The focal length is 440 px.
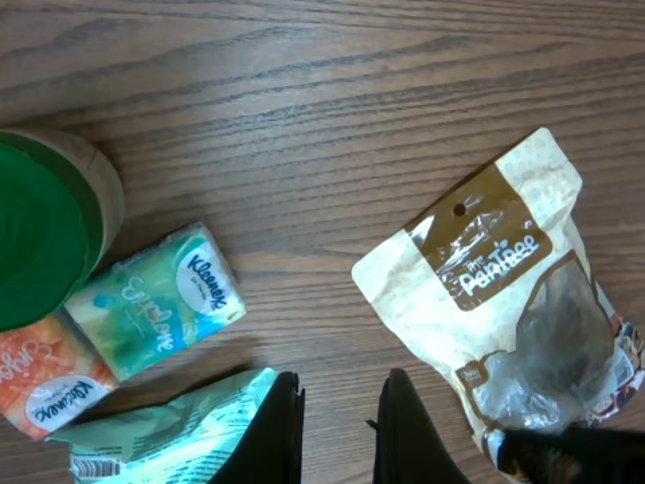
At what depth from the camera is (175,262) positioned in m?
0.211

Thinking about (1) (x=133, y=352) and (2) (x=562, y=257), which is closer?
(1) (x=133, y=352)

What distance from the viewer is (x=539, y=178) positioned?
28.1 centimetres

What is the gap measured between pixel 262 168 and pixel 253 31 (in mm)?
69

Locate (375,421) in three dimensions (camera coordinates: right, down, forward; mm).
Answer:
(37, 125, 304)

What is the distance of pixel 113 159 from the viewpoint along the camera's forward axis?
217 mm

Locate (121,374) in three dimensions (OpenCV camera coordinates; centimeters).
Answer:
(-10.1, 6.7, 21.7)

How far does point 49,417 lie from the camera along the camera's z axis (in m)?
0.212

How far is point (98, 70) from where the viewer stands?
8.09 inches

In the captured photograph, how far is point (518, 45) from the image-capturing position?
0.259 metres

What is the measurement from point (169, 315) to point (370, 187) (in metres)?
0.131

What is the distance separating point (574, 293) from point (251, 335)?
219 mm

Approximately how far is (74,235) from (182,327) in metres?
0.086

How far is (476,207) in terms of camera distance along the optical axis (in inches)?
10.82

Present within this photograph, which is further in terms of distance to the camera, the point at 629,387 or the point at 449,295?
the point at 629,387

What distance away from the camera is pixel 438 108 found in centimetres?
25.6

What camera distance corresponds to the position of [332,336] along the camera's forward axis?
0.277 metres

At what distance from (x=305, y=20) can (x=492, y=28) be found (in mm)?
111

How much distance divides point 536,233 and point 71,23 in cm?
28.3

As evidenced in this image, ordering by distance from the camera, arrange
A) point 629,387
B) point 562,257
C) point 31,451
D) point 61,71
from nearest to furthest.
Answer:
point 61,71 → point 31,451 → point 562,257 → point 629,387

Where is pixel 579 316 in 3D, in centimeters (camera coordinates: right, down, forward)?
(17.8, 5.1, 30.1)

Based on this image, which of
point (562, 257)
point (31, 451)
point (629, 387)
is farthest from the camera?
point (629, 387)

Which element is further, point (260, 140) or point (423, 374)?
point (423, 374)
